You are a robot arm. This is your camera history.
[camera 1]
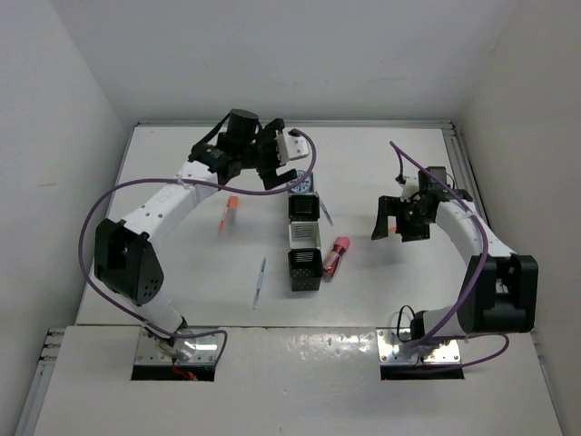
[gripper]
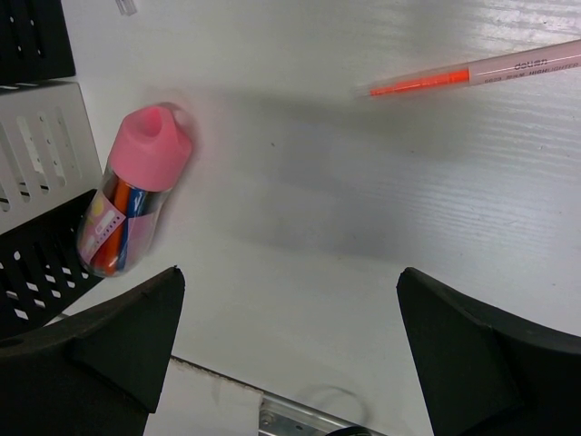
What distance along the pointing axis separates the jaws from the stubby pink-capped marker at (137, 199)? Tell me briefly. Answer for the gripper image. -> Around 75 millimeters forward.
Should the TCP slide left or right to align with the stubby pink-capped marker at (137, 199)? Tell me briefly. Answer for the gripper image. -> My answer: left.
